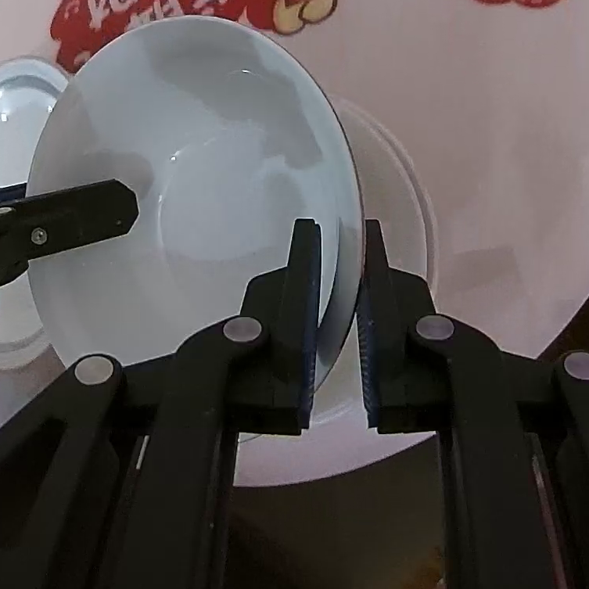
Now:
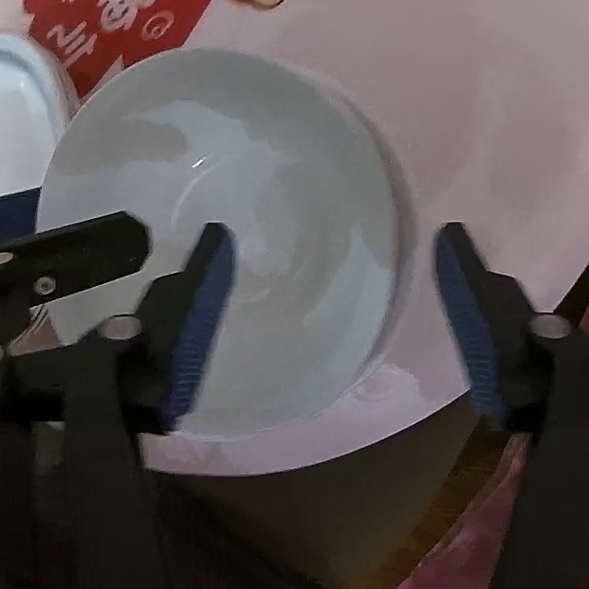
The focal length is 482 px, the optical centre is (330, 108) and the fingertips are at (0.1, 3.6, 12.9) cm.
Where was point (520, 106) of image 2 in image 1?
[533, 127]
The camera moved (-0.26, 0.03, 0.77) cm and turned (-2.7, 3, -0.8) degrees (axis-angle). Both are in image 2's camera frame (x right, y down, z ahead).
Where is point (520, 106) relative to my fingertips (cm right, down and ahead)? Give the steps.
Match in image 1: (533, 127)
Lens distortion: too large to triangulate
Depth by eye ≈ 20.3 cm
Right of the camera ≈ 8.5 cm
Down from the camera ≈ -0.1 cm
From the fingertips = (right, down, depth) − fingertips = (8.5, -0.1, 20.3) − (0.1, 3.6, 12.9) = (8.4, -3.7, 7.4) cm
Is that point where the fingertips would close? no
